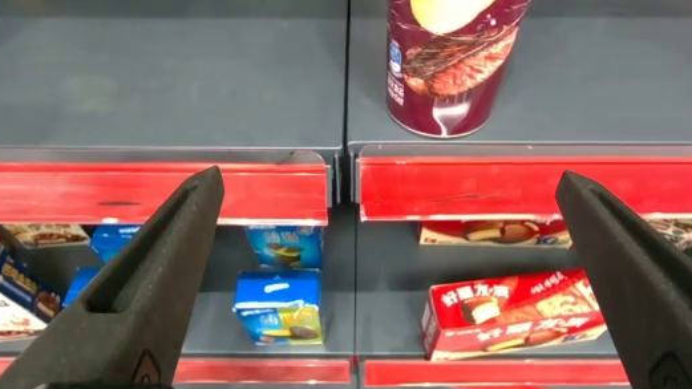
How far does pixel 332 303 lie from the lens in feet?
2.165

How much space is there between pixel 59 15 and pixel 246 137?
22.0 centimetres

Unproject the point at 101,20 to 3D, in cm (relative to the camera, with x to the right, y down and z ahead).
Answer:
(-19.6, -14.0, 35.2)

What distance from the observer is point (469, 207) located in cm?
29.1

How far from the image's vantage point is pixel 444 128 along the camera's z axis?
10.48 inches

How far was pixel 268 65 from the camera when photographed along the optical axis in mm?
315

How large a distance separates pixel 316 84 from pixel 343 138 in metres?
0.052

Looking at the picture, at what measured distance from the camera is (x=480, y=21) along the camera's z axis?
211mm

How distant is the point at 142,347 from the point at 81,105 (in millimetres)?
271

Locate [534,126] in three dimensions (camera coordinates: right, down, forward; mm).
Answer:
(122, -44, 275)

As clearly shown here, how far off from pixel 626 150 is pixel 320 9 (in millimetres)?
248

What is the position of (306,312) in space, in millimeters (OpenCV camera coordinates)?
(-49, 146, 538)

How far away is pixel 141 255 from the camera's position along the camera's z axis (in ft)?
0.295

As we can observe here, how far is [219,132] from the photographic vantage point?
276 millimetres

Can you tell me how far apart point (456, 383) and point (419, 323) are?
9.7 centimetres

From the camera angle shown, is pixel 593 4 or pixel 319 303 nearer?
pixel 593 4

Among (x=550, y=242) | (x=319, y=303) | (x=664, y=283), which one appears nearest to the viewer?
(x=664, y=283)

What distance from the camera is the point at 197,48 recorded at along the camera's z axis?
12.91 inches

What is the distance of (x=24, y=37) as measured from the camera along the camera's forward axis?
13.42 inches

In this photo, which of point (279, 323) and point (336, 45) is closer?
point (336, 45)

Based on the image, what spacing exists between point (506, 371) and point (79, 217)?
568mm

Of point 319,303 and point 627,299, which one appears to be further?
point 319,303

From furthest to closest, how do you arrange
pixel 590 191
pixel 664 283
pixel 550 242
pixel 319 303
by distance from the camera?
pixel 550 242 > pixel 319 303 > pixel 590 191 > pixel 664 283
